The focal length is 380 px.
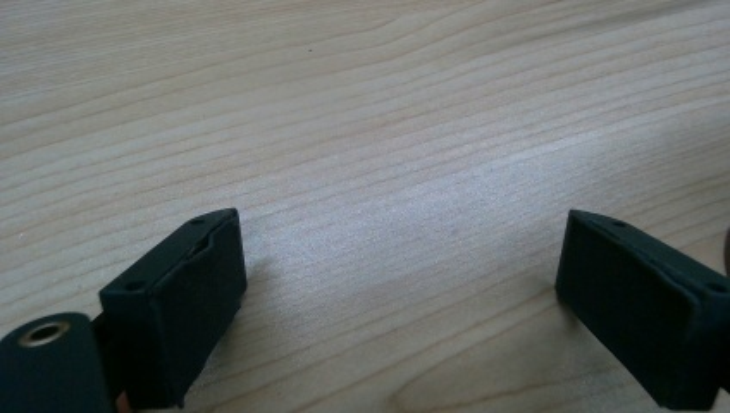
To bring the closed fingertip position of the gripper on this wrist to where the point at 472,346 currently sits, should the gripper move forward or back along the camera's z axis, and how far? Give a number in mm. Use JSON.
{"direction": "back", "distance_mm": 18}

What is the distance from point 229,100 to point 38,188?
65mm

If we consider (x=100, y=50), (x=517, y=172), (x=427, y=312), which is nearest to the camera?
(x=427, y=312)

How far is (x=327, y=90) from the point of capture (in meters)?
0.135

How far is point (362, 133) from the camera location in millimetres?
126

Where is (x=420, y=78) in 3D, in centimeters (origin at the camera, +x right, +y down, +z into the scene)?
(2.1, -4.7, 13.8)

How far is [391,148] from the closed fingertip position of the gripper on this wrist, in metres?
0.028

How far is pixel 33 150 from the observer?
0.122m

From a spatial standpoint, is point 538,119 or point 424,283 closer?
point 424,283

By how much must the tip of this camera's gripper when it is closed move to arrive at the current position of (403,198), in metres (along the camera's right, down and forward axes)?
(0.002, -0.010, 0.001)

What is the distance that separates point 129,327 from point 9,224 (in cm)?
8.4

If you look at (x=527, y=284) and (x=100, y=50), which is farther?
(x=100, y=50)

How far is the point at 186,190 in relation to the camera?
0.378 ft

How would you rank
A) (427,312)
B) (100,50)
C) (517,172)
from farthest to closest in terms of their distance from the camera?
(100,50) > (517,172) > (427,312)

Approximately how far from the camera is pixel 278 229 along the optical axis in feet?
0.359

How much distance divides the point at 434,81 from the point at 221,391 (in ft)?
0.389

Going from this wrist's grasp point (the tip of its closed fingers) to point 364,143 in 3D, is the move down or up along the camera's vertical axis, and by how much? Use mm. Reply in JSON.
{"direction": "up", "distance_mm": 28}

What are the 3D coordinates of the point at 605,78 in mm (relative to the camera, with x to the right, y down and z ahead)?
(90, -48, 139)

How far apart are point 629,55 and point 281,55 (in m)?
0.135

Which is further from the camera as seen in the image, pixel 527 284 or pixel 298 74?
pixel 298 74

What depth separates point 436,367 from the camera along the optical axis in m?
0.093

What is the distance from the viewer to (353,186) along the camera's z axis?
0.116 m

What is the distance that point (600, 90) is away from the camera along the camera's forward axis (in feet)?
0.445

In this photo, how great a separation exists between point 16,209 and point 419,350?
0.125m

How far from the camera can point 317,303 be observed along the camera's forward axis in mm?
100

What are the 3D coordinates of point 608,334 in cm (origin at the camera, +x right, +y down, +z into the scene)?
(4.9, 2.6, 7.5)

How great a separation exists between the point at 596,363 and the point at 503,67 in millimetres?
104
